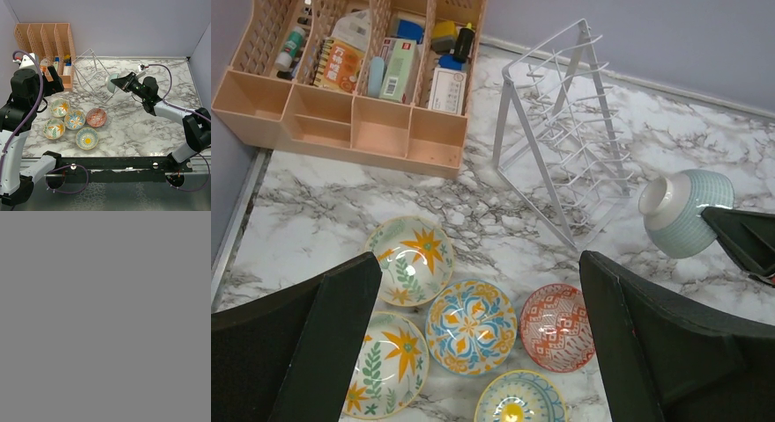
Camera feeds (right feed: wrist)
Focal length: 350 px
distance camera the painted bowls seen at x=471, y=326
Answer:
About 49.2cm.
Set the gripper width for the painted bowls seen at x=471, y=326: how wide is it?
Answer:
About 12.1cm.
